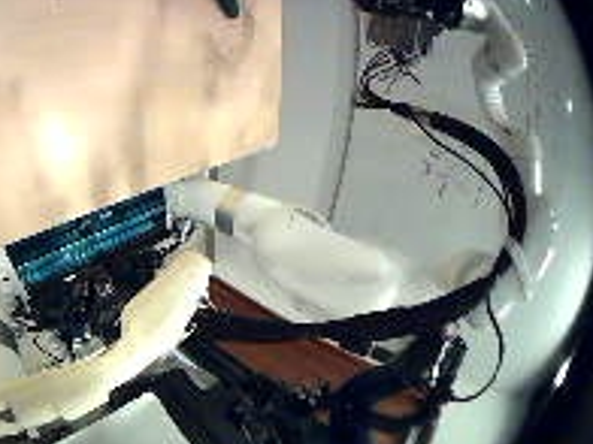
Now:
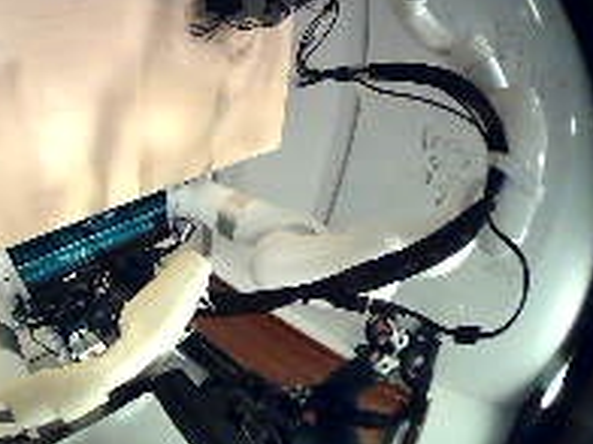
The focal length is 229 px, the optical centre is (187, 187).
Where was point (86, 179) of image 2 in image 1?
[84, 179]
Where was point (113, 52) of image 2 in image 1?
[107, 54]
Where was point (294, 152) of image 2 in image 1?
[293, 151]
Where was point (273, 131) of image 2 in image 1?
[270, 129]
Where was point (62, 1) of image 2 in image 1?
[56, 6]
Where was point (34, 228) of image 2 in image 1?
[33, 226]
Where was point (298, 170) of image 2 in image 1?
[297, 170]
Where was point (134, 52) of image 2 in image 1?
[128, 54]
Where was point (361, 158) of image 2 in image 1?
[360, 154]
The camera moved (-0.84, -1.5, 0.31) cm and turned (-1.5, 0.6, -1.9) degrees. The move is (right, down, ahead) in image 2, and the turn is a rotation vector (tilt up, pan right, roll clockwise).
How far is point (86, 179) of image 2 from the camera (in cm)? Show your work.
In image 1: (84, 179)
Lens distortion: too large to triangulate
Depth ≈ 31.4 cm
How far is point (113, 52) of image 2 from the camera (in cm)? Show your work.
In image 1: (107, 54)
Lens distortion: too large to triangulate
Depth ≈ 27.2 cm
